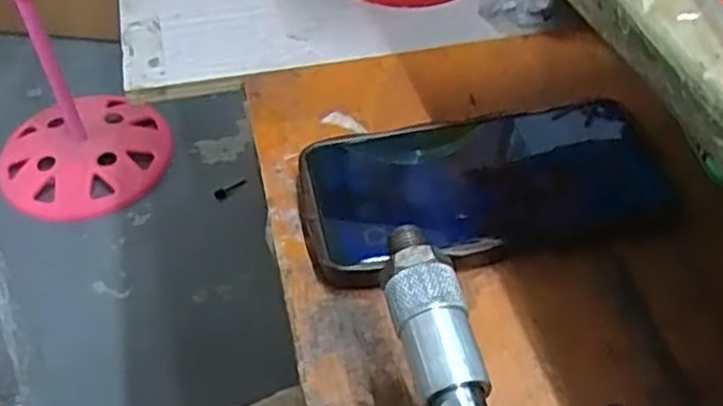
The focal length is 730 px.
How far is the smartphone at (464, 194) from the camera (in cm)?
34.0
